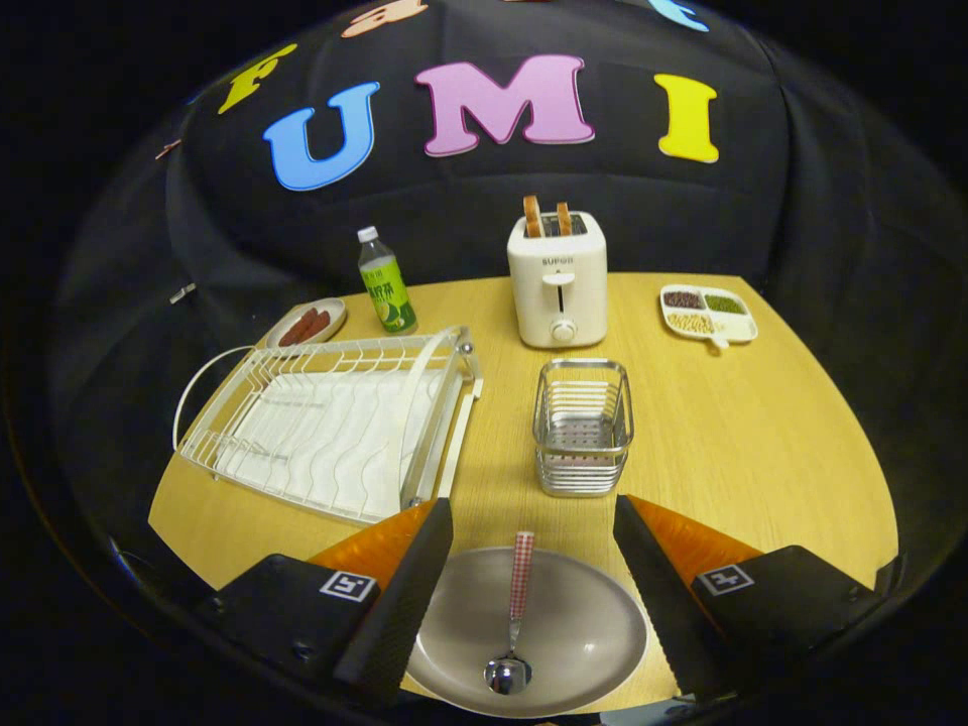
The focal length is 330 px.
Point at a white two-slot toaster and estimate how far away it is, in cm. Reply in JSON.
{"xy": [555, 260], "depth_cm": 34.8}
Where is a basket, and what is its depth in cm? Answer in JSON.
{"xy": [582, 427], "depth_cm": 33.2}
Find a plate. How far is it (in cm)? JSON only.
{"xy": [331, 304], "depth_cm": 61.2}
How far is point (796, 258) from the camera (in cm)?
61.4
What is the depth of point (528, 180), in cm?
55.0
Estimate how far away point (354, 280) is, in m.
0.697
